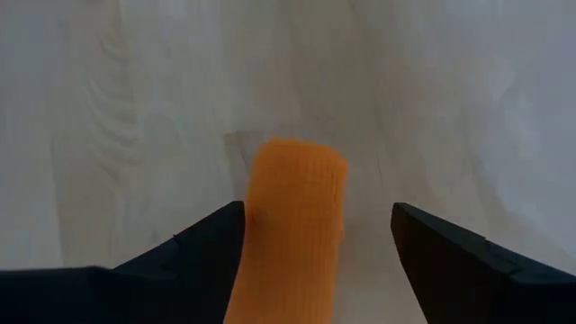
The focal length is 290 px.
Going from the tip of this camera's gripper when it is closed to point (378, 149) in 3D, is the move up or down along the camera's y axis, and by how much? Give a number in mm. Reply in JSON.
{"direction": "up", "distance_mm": 26}

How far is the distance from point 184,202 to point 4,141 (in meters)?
0.096

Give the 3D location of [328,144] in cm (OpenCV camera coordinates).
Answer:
(2.0, -1.0, 15.7)

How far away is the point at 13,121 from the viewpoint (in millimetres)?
148

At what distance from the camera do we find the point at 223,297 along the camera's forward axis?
8.4cm

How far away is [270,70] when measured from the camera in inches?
6.35

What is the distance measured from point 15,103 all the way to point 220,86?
10.5cm

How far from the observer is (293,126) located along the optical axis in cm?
15.7

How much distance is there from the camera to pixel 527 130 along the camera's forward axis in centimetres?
16.6

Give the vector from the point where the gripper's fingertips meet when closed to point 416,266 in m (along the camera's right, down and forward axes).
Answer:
(0.028, 0.013, -0.021)

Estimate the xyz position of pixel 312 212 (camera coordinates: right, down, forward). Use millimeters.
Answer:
(9, 19, 115)

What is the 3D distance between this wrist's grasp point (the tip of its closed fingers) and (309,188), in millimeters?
11

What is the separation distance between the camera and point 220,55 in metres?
0.161

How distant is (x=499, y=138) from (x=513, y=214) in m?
0.043

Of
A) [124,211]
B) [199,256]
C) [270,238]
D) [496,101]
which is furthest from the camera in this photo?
[496,101]

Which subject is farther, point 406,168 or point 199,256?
point 406,168

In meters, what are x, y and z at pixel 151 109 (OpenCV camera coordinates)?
(-0.073, -0.028, 0.153)

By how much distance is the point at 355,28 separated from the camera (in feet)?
0.555

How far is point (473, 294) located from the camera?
2.54 inches

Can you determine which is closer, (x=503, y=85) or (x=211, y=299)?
(x=211, y=299)

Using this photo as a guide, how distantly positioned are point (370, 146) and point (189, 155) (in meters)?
0.096

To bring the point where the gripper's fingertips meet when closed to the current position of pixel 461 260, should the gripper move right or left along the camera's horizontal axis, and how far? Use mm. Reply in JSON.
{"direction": "right", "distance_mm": 30}

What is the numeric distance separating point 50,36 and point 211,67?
0.288 feet

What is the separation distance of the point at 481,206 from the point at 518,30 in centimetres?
11.3

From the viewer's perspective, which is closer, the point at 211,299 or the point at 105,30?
the point at 211,299

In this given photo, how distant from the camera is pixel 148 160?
14.9cm

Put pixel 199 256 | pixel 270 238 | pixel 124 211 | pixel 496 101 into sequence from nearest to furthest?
pixel 199 256 < pixel 270 238 < pixel 124 211 < pixel 496 101
